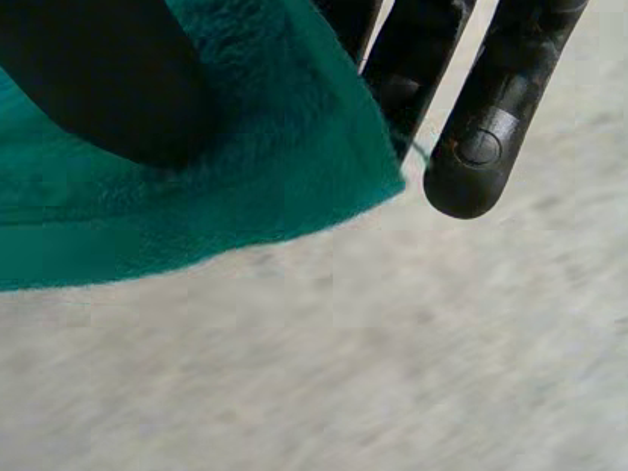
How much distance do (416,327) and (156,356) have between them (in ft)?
0.836

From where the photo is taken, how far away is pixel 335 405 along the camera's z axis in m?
0.574

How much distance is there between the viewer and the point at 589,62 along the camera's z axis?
2.353 ft

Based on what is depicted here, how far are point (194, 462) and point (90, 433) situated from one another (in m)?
0.095

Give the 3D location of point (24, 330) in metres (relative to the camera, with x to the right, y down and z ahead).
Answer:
(-0.257, 0.085, 0.519)

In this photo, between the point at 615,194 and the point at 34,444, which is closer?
the point at 34,444

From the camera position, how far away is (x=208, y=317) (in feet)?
1.830

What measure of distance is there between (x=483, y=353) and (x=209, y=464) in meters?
0.290

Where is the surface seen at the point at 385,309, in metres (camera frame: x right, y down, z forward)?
(0.070, 0.073, 0.602)

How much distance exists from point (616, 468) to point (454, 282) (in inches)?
9.86

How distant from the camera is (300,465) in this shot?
557mm

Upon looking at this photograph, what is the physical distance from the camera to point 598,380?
649 millimetres

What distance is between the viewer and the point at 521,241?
0.654 m

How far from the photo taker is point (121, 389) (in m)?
0.529

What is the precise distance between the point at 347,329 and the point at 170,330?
16.9cm

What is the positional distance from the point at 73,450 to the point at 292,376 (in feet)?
0.665

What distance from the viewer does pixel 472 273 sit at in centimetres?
63.3

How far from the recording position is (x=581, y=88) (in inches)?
27.88

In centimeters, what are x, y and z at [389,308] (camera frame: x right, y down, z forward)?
(7.4, 7.1, 60.4)
